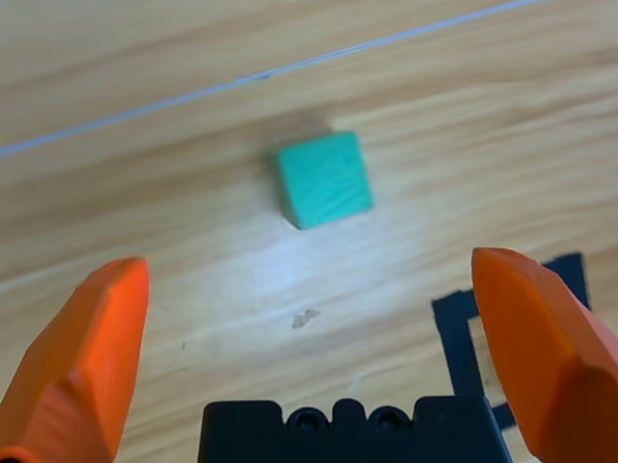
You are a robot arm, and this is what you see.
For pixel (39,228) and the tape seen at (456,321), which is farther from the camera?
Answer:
the tape seen at (456,321)
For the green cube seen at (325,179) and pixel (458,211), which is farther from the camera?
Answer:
pixel (458,211)
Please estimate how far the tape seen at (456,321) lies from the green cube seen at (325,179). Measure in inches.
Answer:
5.4 inches
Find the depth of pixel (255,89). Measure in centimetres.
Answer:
29.8 centimetres
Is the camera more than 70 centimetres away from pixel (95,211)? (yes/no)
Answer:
no
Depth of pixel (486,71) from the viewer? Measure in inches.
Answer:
12.7 inches
